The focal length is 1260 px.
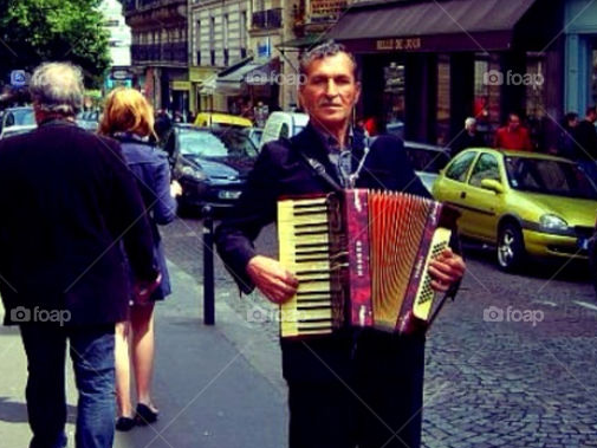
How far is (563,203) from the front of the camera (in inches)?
607

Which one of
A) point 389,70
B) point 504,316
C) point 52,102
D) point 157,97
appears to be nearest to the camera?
point 52,102

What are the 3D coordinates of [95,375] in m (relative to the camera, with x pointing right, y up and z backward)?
(-0.89, -0.66, -5.56)

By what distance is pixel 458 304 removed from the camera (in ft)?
41.6

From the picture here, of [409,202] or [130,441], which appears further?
[130,441]

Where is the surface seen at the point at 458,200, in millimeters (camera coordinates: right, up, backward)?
(2102, 315, -16766)

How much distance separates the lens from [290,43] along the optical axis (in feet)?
137

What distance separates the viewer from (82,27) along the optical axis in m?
72.6

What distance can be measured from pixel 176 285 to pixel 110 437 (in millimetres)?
7632

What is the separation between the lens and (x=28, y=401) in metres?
6.09

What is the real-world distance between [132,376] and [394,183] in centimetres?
416

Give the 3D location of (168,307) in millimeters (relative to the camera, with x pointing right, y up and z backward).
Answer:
(-1195, -769, -11639)

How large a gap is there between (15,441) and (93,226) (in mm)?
1860

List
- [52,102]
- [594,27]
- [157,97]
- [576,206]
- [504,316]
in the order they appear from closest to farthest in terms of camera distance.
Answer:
1. [52,102]
2. [504,316]
3. [576,206]
4. [594,27]
5. [157,97]

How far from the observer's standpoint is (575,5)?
2417 centimetres

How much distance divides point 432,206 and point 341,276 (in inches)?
14.9

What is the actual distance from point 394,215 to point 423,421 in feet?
12.4

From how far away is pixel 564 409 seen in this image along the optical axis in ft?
26.6

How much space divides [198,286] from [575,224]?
4.64 m

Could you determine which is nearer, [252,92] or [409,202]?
[409,202]

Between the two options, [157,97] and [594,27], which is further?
[157,97]

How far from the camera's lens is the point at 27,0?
70.0 metres

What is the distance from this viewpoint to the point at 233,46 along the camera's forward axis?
51.4 metres
